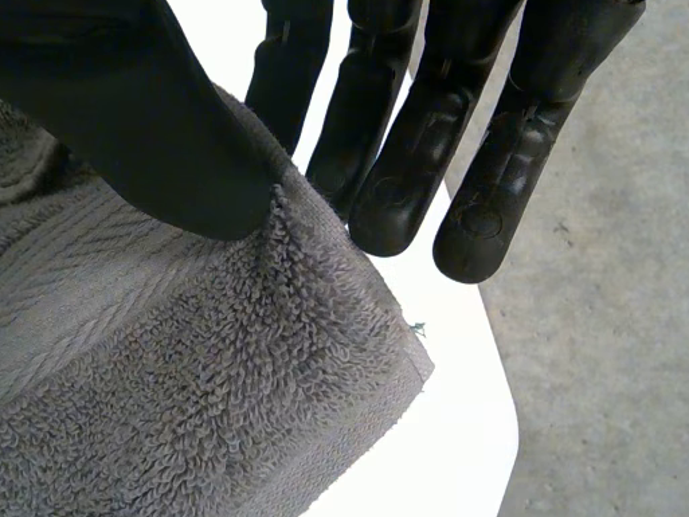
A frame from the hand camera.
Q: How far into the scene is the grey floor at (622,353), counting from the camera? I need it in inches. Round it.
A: 24 in
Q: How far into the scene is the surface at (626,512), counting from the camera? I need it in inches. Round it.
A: 25 in
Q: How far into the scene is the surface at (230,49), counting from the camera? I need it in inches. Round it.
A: 13 in
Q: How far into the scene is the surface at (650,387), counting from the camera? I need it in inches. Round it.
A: 23 in
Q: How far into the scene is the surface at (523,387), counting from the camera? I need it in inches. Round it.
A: 26 in
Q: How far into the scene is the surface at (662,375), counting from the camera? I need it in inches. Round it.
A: 23 in
